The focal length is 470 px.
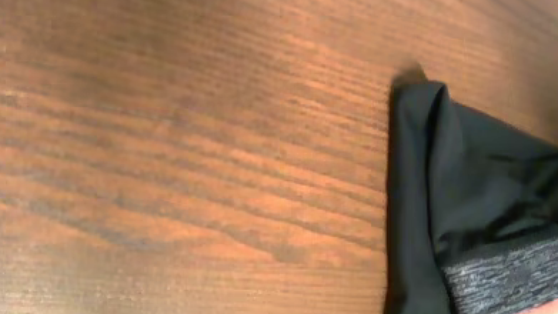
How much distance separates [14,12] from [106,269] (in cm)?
13.4

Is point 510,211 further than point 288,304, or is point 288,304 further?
point 510,211

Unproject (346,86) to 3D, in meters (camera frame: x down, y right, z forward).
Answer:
(-0.045, 0.043, 0.298)

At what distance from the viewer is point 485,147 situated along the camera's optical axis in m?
0.330

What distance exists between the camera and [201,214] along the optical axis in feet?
0.836

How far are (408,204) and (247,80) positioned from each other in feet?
0.421

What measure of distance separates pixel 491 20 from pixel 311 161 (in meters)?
0.189

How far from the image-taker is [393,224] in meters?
0.298

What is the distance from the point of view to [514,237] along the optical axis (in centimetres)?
30.1

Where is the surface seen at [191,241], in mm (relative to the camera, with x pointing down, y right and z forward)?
(46, -47, 251)

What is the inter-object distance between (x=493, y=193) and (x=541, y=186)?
61 millimetres

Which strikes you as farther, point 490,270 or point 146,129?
point 490,270

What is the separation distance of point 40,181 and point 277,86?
0.454 feet

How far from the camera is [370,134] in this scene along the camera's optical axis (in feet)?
0.990

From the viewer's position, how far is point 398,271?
0.291m

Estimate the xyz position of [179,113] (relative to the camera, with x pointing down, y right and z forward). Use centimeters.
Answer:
(-2.3, -5.4, 25.5)

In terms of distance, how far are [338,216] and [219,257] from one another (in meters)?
0.080

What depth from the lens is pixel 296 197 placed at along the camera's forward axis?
10.93 inches

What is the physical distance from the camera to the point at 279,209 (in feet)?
0.895

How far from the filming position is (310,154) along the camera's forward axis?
284 millimetres

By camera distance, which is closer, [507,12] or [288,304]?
[288,304]

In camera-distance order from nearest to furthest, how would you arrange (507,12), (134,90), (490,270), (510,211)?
(134,90) → (490,270) → (510,211) → (507,12)

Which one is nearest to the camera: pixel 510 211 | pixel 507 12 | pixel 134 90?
pixel 134 90
